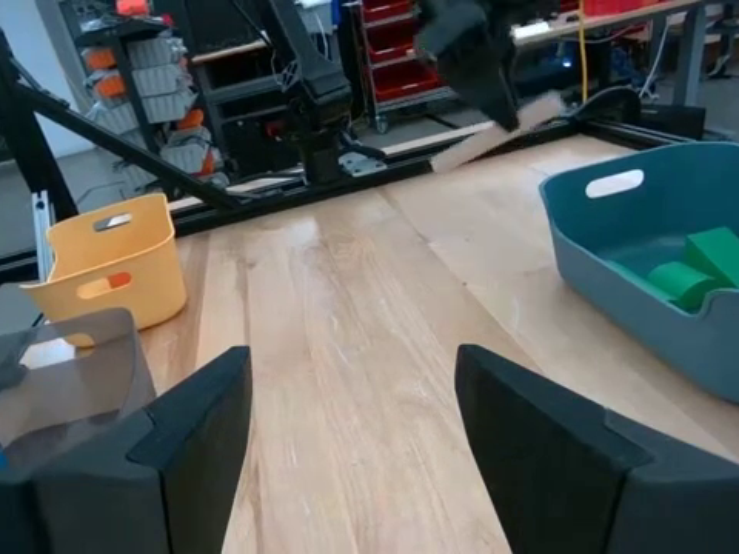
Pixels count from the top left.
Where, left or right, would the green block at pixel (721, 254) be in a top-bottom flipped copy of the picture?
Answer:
right
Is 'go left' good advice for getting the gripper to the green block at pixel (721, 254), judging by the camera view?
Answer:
no
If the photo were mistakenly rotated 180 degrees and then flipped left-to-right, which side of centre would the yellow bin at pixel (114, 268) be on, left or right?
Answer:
left
